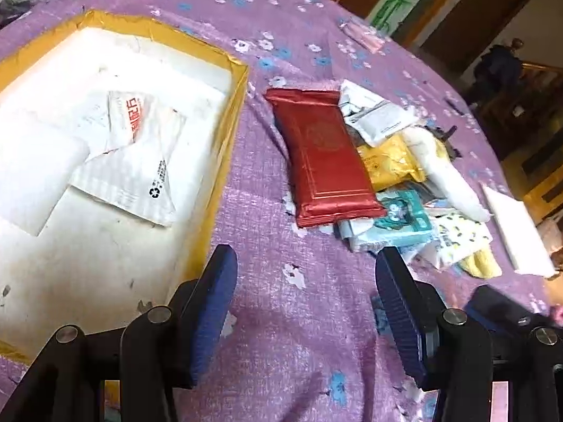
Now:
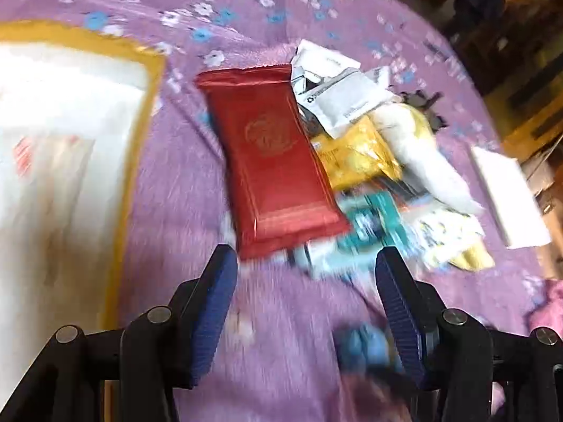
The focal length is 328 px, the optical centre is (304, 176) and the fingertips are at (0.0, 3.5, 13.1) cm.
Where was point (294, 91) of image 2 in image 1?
[341, 112]
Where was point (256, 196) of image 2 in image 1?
[314, 178]
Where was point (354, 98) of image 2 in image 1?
[388, 120]
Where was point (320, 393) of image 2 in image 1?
[357, 343]
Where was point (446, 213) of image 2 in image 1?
[461, 219]
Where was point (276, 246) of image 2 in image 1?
[327, 218]
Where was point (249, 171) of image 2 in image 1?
[309, 159]
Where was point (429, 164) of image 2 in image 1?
[447, 178]
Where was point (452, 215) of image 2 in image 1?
[466, 221]
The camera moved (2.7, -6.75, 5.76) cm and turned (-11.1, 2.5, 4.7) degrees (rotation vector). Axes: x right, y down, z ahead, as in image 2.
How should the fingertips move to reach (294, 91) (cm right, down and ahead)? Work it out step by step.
Same point in image 1: (341, 112)
Lens distortion: small
Without the rotation = (341, 112) rotated by (11.1, -2.5, -4.7) degrees = (320, 41)
Shift in y = 41 − 91 = -50 px
Pixels from centre = 41 − 176 = -135 px
Depth = (focal length × move down − pixels from centre × move ahead) ÷ shift = (328 × (-6.75) − (-135) × 5.76) ÷ (-50) = (-2214 − (-777.6)) ÷ (-50) = -1436.4 ÷ (-50) = 28.7 cm
Right of the camera ≈ -0.9 cm
Down from the camera ≈ -7.6 cm
From the fingertips = (right, down, depth) − fingertips = (-0.9, -7.6, 28.7) − (0.0, 3.5, 13.1) = (-0.9, -11.1, 15.6) cm
Between the fingers? no
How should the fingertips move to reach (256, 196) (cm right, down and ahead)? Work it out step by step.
Same point in image 1: (314, 178)
Lens distortion: small
Without the rotation = (314, 178) rotated by (11.1, -2.5, -4.7) degrees = (297, 114)
Shift in y = 114 − 196 = -82 px
Pixels from centre = 114 − 176 = -62 px
Depth = (focal length × move down − pixels from centre × move ahead) ÷ shift = (328 × (-6.75) − (-62) × 5.76) ÷ (-82) = (-2214 − (-357.12)) ÷ (-82) = -1856.88 ÷ (-82) = 22.6 cm
Right of the camera = (x − centre x) × depth ÷ focal length = (256 − 304) × 22.6 ÷ 328 = -3.3 cm
Down from the camera = (y − centre y) × depth ÷ focal length = (196 − 176) × 22.6 ÷ 328 = 1.4 cm
From the fingertips = (right, down, depth) − fingertips = (-3.3, 1.4, 22.6) − (0.0, 3.5, 13.1) = (-3.3, -2.1, 9.5) cm
Between the fingers? no
